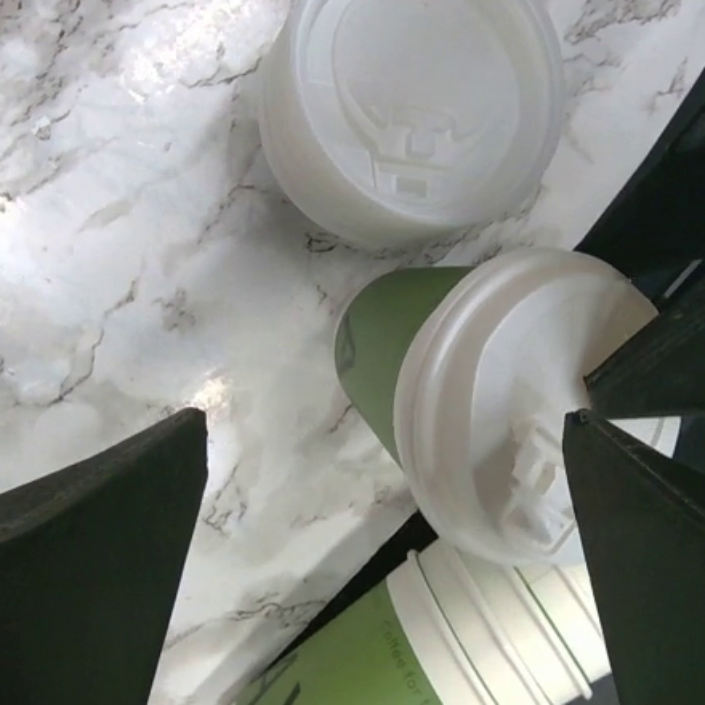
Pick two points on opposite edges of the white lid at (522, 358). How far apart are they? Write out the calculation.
Real span ~ 8.3 cm
Endpoints: (466, 551), (555, 250)
Span in the image = sqrt((555 - 466)**2 + (551 - 250)**2) = 314 px
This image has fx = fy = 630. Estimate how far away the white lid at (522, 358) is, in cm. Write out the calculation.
Depth = focal length * real span / span in the image = 630 * 8.3 / 314 = 16.7 cm
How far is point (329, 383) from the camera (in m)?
0.268
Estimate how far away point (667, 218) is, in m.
0.184
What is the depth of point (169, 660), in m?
0.262
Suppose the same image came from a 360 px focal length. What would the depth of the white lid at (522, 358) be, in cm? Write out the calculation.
Depth = focal length * real span / span in the image = 360 * 8.3 / 314 = 9.5 cm
